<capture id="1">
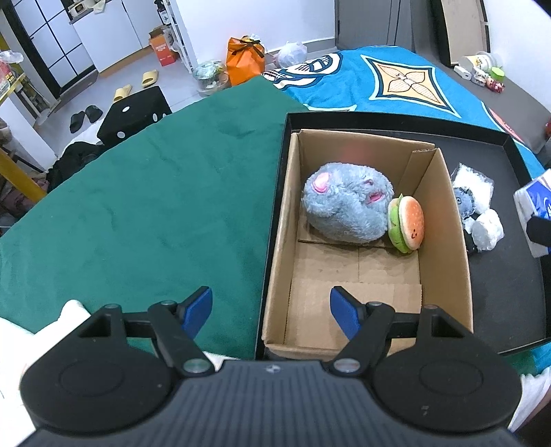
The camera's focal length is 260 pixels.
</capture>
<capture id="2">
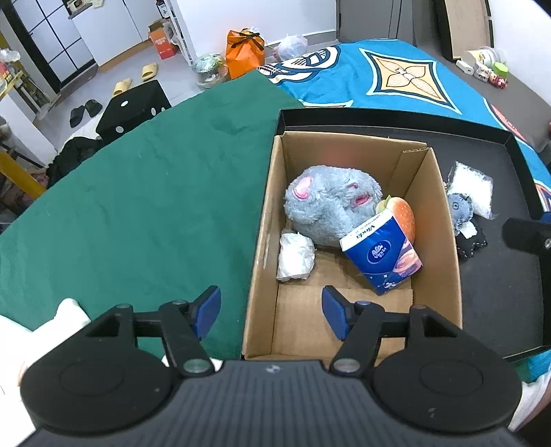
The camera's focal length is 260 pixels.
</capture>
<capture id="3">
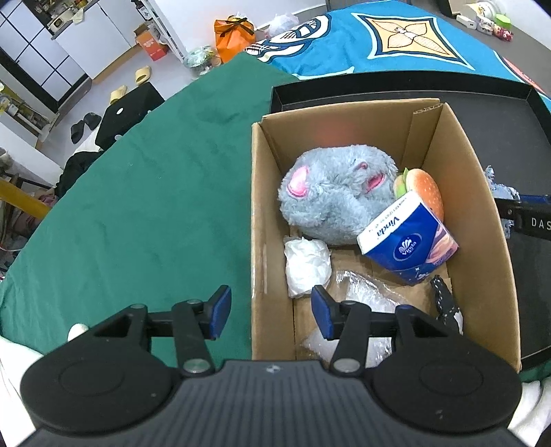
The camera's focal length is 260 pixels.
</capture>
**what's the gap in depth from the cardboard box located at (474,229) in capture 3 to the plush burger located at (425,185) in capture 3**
1.2 inches

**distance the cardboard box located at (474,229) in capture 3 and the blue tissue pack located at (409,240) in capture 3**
2.1 inches

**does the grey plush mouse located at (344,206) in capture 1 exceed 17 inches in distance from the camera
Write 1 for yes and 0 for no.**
0

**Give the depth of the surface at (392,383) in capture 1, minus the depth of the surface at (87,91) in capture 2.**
-60.6 inches

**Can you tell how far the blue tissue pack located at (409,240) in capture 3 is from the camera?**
5.8 inches

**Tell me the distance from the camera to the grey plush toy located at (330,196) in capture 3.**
6.2 inches

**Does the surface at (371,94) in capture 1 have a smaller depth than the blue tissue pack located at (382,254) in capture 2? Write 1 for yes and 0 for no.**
0

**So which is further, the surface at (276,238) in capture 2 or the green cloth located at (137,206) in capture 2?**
the green cloth located at (137,206) in capture 2

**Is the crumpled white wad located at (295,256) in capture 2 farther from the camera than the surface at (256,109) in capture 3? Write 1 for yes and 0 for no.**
0

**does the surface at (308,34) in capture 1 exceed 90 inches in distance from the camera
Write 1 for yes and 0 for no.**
0

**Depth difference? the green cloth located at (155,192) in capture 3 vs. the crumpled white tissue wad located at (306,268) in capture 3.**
5.7 inches

